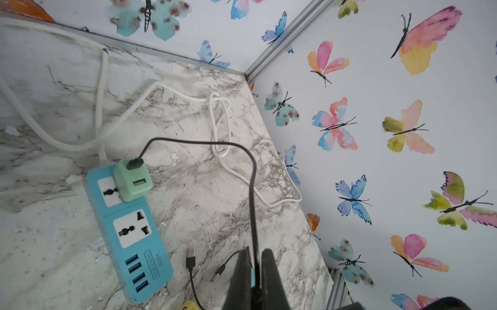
What is the maximum extent of the blue power strip (centimeters)? Reply in plain English. It comes to about 16.0 cm.
How far away does the blue power strip sit from the point where this was shot (centimeters)? Reply in plain English. Close to 21.8 cm.
